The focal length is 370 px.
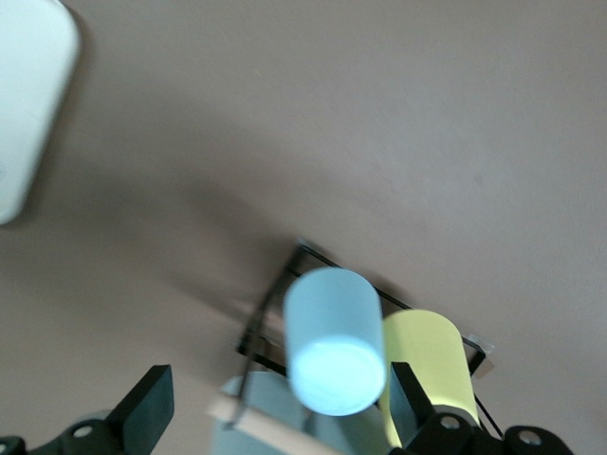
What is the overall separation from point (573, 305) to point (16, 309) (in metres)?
0.579

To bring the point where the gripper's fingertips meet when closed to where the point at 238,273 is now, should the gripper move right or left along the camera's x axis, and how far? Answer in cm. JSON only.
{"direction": "left", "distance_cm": 5.8}

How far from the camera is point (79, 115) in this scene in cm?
33.4

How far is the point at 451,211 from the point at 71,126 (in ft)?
1.204

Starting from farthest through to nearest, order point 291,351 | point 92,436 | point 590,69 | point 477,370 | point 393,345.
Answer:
point 477,370 > point 590,69 > point 393,345 > point 291,351 > point 92,436

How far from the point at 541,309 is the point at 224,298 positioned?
329 mm

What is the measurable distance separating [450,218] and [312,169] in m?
0.143

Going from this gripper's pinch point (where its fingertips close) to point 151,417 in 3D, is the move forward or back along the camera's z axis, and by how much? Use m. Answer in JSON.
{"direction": "back", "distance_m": 0.035}

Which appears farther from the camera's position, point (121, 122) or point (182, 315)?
point (182, 315)

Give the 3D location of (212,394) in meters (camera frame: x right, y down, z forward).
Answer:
(-0.103, 0.180, 0.402)

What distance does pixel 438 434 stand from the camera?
0.100 metres

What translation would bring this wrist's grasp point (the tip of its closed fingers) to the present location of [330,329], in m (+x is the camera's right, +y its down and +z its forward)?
(0.025, -0.003, 0.059)

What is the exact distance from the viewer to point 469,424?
0.104 meters

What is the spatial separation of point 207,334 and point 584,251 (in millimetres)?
394

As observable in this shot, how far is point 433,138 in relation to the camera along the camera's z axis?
0.340 meters

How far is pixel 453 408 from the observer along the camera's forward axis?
231 mm

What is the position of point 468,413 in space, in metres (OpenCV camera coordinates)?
(0.103, 0.116, 0.232)

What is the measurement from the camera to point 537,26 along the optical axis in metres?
0.317

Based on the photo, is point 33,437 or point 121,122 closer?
point 121,122

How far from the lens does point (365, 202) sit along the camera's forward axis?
35.4 centimetres

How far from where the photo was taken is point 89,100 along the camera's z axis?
13.03 inches

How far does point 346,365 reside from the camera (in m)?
0.219

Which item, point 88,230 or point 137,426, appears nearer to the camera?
point 137,426

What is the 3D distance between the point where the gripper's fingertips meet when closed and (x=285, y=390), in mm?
189

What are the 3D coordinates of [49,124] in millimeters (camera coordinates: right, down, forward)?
(-236, -99, 335)

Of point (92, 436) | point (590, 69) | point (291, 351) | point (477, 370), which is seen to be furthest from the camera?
point (477, 370)

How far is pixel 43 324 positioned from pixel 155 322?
0.119 m
